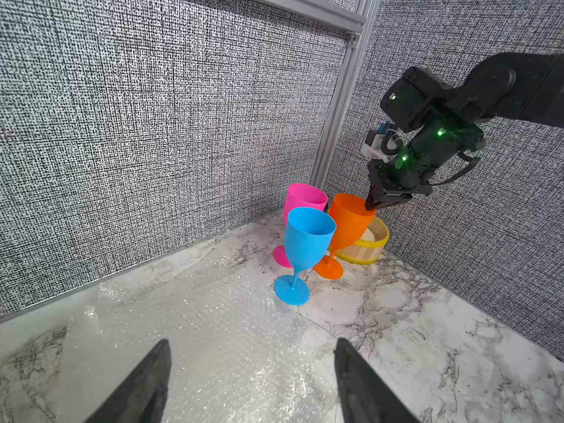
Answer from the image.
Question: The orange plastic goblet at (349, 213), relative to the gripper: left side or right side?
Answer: right

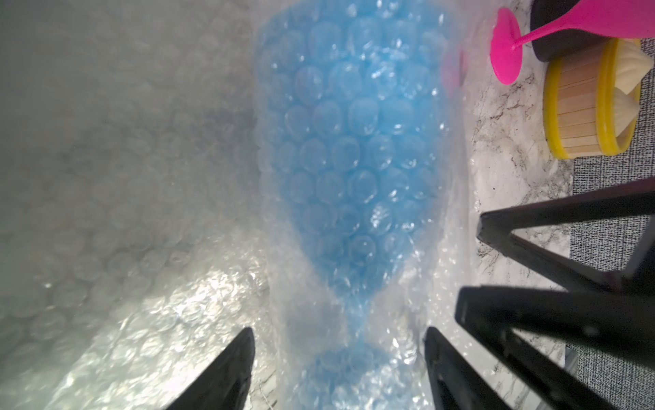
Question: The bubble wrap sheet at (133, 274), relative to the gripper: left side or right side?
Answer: left

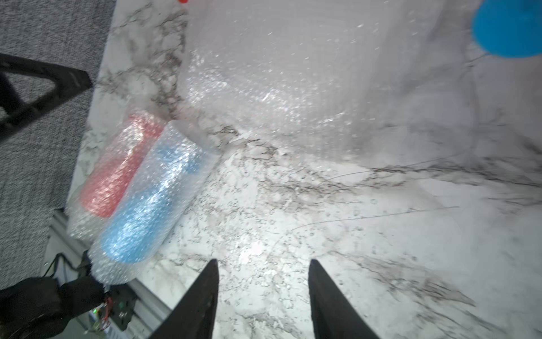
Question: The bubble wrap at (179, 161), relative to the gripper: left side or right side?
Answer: left

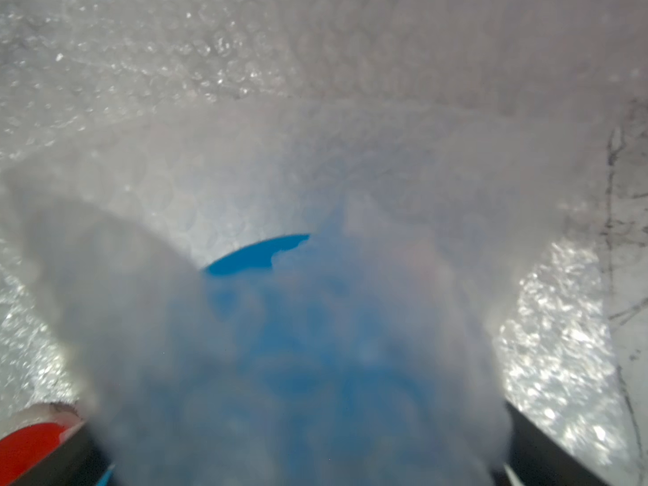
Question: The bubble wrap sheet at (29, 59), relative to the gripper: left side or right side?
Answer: left

